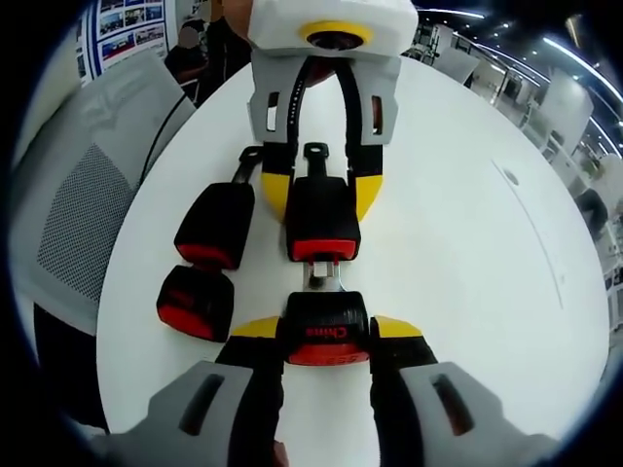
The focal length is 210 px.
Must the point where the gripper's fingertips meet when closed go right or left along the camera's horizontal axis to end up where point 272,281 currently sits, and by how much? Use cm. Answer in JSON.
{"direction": "left", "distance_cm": 3.7}

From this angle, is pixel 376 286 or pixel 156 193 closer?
pixel 376 286

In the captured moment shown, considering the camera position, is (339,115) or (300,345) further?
(339,115)

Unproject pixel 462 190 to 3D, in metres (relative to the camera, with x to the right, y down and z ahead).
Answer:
(0.195, -0.057, 0.222)

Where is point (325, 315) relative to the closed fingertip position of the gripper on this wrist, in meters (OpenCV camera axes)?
(0.001, -0.015, -0.015)

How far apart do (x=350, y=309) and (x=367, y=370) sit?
51mm

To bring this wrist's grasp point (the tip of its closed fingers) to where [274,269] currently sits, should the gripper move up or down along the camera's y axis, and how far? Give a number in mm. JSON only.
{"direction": "up", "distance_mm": 34}

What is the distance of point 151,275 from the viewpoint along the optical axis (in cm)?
13.8

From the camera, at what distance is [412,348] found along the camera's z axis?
73 mm

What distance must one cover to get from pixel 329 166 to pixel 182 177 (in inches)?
7.07

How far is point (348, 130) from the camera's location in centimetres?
12.7

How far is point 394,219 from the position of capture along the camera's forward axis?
18.9cm

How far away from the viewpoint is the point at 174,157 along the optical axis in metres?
0.23

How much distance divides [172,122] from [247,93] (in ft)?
0.59

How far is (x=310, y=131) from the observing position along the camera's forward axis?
0.27m

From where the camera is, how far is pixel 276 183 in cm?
13.9

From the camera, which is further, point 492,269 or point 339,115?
point 339,115

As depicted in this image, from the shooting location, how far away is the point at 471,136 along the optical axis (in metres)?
0.30

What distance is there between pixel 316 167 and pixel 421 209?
0.12 metres

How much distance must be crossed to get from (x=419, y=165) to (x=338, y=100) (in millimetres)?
212

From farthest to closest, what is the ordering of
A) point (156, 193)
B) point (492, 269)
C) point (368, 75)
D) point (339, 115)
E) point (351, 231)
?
point (339, 115) → point (156, 193) → point (492, 269) → point (351, 231) → point (368, 75)

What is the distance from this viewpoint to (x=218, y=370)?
57mm

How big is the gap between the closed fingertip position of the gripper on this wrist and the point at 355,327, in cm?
2.8

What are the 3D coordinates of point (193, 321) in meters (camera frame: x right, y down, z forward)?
(-0.075, 0.054, 0.101)

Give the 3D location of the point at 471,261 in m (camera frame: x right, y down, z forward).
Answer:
(0.158, 0.029, 0.167)

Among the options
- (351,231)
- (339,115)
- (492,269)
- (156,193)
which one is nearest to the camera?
(351,231)

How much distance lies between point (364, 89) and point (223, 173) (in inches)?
6.94
